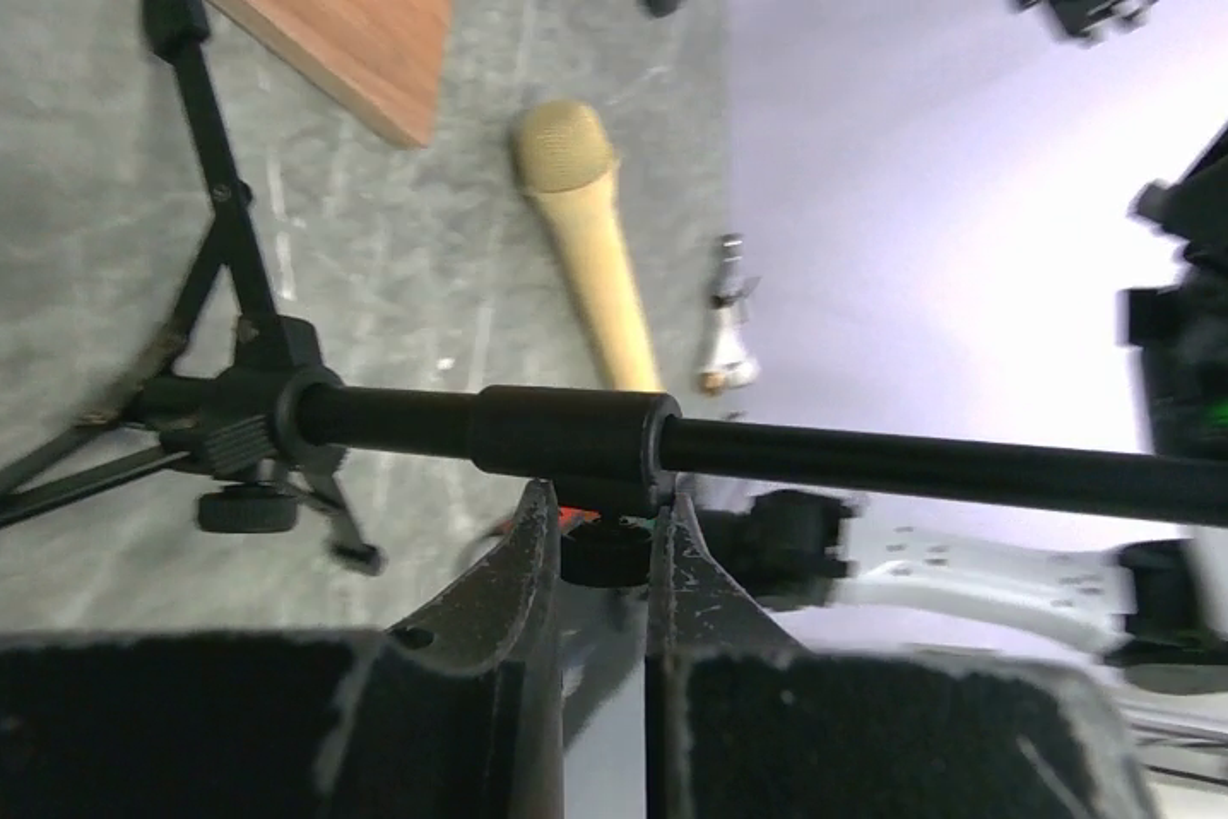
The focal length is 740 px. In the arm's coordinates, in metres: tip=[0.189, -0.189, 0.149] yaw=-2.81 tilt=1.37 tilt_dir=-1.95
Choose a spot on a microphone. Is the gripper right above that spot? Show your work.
Microphone: pixel (565, 153)
Going straight down, the gripper lands at: (279, 478)
Error right in the picture ≈ 0.198 m
Error up in the picture ≈ 0.134 m
Picture right, in the arm's axes = (cos(yaw), sin(yaw)) = (cos(-2.81), sin(-2.81)) = (-0.946, -0.326)
Picture up, in the arm's axes = (-sin(yaw), cos(yaw)) = (0.326, -0.946)
Move = error right × picture right + error up × picture up = 0.198 × (-0.946, -0.326) + 0.134 × (0.326, -0.946) = (-0.144, -0.191) m
New position = tip + move = (0.189, -0.189) + (-0.144, -0.191) = (0.045, -0.380) m
Distance to move = √((-0.144)² + (-0.191)²) = 0.239 m
Lined up (within 0.02 m)? 0.239 ≥ 0.02, so no
